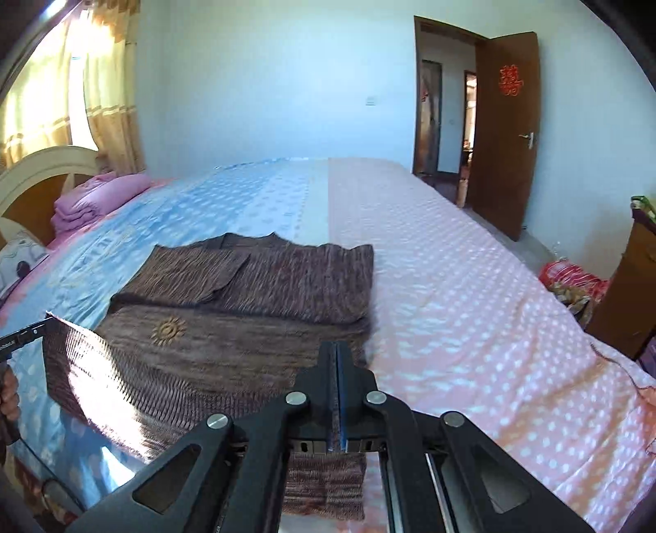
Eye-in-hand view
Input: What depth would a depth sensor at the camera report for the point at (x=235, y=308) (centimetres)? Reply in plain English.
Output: Along the camera's viewing axis, the point at (x=235, y=308) is 31.2cm out.
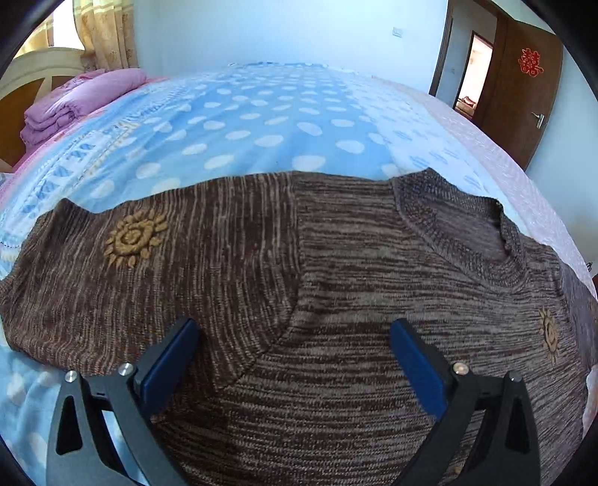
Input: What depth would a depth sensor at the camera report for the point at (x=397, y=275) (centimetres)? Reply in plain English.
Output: Along the camera's viewing axis, the point at (x=397, y=275) is 12.6cm out.
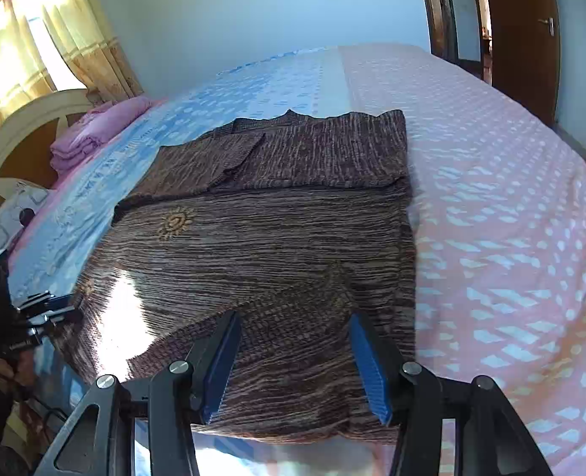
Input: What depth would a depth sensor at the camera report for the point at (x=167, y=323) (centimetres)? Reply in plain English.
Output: Along the camera's viewing axis, the point at (x=167, y=323) is 19.6cm out.
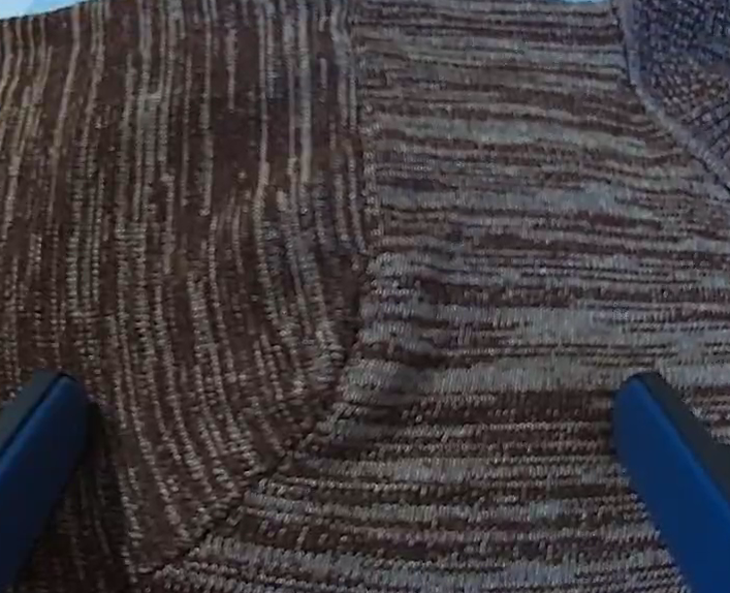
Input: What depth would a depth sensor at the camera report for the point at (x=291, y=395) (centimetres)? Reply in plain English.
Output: Along the camera's viewing axis, the point at (x=291, y=395) is 10.9cm out.
